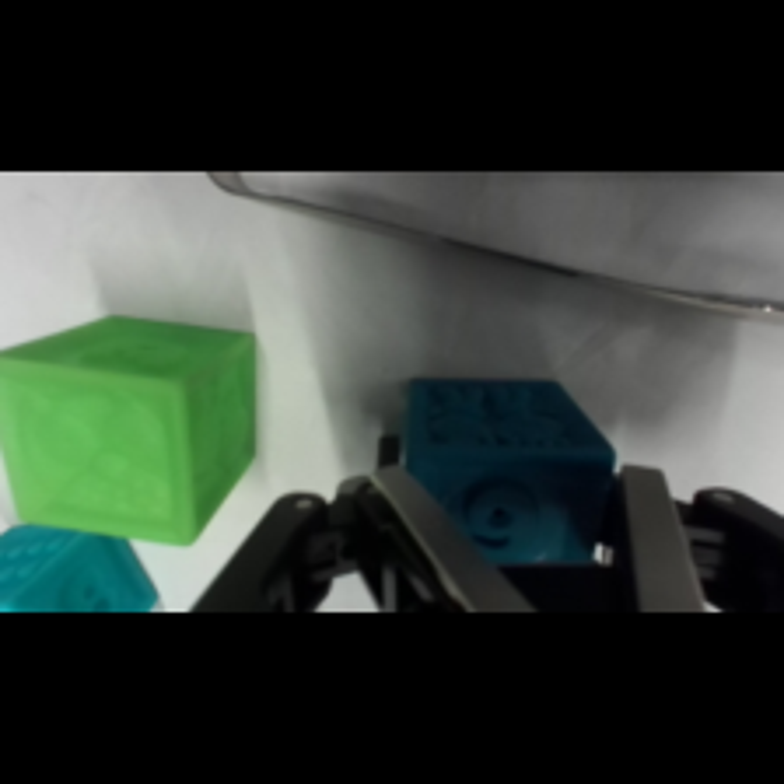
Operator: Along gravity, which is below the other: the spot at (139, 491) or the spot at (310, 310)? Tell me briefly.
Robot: It's the spot at (310, 310).
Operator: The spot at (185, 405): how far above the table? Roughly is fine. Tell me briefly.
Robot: It's 5 cm up.
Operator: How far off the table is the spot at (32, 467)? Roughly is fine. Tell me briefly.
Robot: Its height is 5 cm.
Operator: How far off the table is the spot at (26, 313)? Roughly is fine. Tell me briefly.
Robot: It's 0 cm up.
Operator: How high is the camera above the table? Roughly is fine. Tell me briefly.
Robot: It's 15 cm up.
